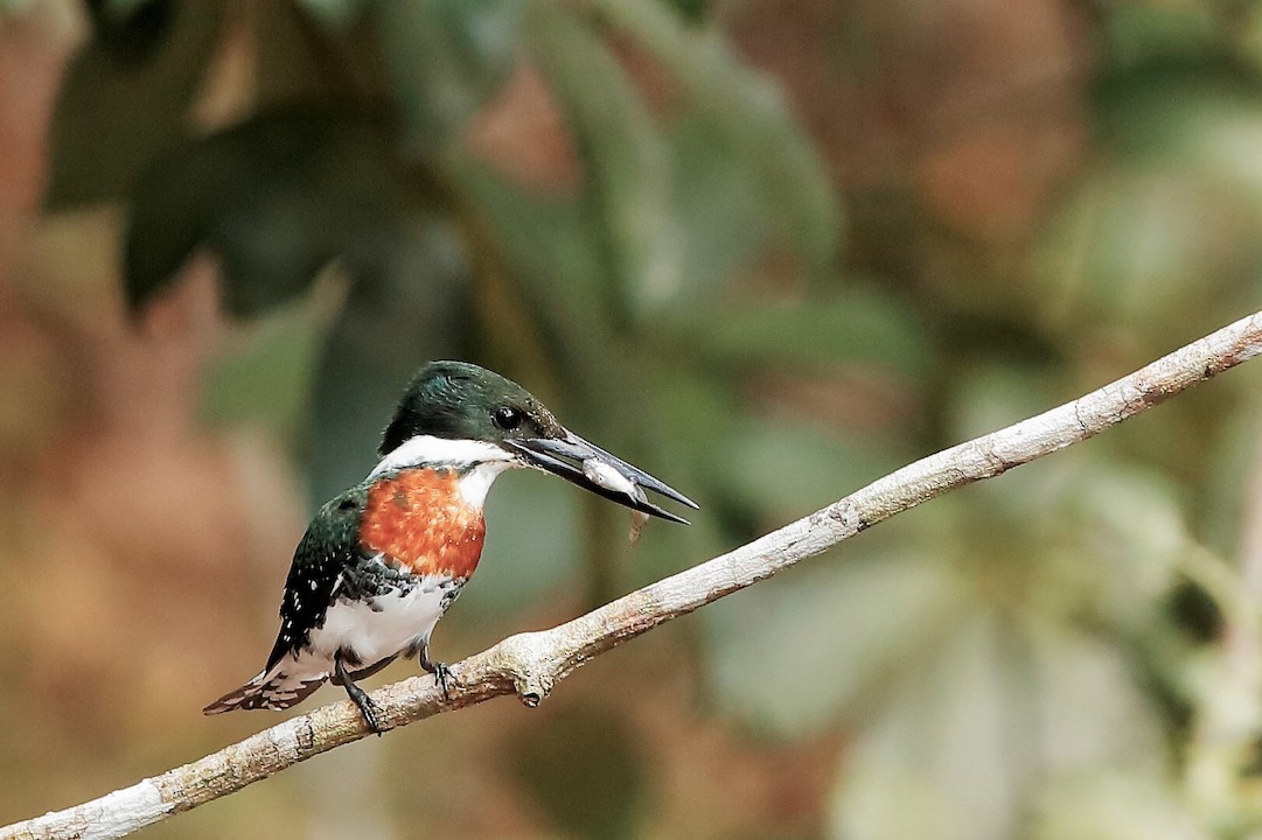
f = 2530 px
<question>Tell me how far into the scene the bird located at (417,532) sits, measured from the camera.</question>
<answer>59.3 centimetres</answer>
